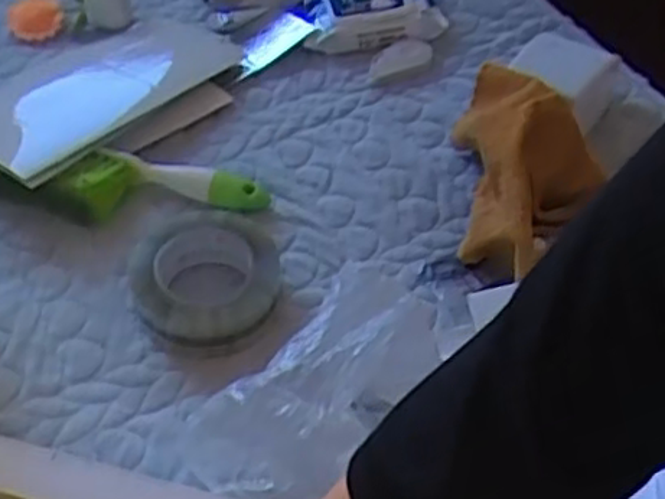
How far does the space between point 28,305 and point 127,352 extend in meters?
0.095

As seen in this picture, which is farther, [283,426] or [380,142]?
[380,142]

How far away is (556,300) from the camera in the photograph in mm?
294

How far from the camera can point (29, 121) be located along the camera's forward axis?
960 millimetres

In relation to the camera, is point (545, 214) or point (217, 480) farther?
point (545, 214)

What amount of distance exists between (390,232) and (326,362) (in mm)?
221

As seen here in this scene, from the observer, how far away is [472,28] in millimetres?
997

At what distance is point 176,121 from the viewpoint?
2.845 feet

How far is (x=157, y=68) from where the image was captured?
98.4cm

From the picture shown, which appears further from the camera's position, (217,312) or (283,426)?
(217,312)

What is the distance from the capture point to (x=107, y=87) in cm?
96.7

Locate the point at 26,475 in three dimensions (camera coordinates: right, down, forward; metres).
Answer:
(-0.207, 0.153, 0.606)

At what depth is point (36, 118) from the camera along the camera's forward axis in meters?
0.958

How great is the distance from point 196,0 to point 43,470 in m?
0.581

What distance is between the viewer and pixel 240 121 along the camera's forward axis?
87.5 cm

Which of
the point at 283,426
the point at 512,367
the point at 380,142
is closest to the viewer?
the point at 512,367

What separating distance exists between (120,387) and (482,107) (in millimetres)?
399

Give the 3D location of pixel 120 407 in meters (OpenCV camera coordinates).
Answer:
(-0.160, 0.119, 0.675)

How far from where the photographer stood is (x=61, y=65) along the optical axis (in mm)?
921

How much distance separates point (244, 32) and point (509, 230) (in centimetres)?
40.5

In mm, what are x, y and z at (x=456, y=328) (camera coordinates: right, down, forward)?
(100, 63, 720)

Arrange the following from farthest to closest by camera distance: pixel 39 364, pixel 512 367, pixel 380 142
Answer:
pixel 380 142, pixel 39 364, pixel 512 367

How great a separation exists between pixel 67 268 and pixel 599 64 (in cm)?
53.0
